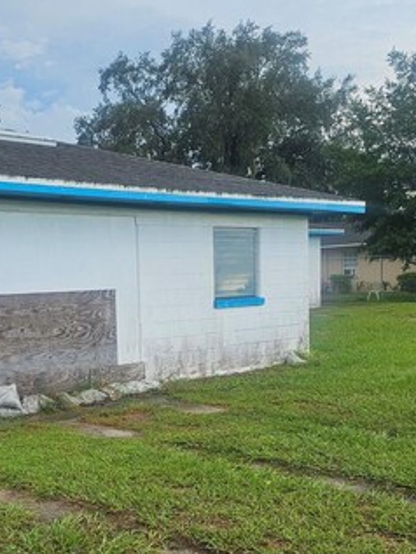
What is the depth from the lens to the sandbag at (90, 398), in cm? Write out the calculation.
Edges: (76, 400), (108, 396)
Physical size across the line of sight ≈ 36.3 cm
Size in the image = √((108 - 76)² + (400 - 396)²) = 32 px
Focal length ≈ 680 px
Distance = focal length × physical size / size in the image = 680 × 36.3 / 32 = 771.4 cm
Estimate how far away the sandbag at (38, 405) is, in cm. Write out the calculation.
Edges: (21, 407), (55, 402)
Physical size across the line of sight ≈ 36.9 cm
Size in the image = √((55 - 21)² + (407 - 402)²) = 34 px
Distance = focal length × physical size / size in the image = 680 × 36.9 / 34 = 738.0 cm
